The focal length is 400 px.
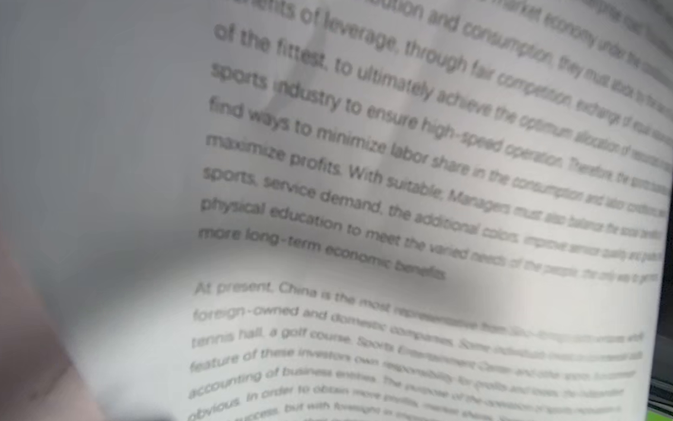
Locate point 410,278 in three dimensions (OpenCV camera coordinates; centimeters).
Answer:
(2.0, 1.6, 10.1)

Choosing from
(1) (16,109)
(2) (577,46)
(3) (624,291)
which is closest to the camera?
(1) (16,109)

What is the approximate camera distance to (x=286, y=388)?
0.367ft

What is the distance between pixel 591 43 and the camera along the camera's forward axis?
0.303 ft

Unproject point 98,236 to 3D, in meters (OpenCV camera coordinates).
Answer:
(-0.043, 0.005, 0.079)

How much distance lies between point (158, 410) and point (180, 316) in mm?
20

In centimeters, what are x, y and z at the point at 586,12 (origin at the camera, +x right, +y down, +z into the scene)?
(5.9, -4.4, 9.0)

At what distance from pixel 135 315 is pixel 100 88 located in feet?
0.133

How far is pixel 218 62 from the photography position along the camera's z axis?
0.083m

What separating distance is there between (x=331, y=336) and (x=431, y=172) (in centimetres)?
5.1

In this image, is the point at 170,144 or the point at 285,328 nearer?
the point at 170,144

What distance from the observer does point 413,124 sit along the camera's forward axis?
0.298ft

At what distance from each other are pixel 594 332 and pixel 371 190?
0.085 m

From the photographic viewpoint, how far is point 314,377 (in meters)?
0.114

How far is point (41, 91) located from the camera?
7.2 cm

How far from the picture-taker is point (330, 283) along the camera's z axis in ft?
0.343

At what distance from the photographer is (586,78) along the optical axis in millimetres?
94

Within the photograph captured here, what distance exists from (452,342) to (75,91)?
0.099 meters

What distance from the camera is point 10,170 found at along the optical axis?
71mm

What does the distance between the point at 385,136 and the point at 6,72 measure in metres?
0.065

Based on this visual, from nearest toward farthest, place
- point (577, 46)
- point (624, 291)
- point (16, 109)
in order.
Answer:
1. point (16, 109)
2. point (577, 46)
3. point (624, 291)

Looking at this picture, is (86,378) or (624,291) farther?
(624,291)

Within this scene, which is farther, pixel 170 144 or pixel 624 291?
pixel 624 291
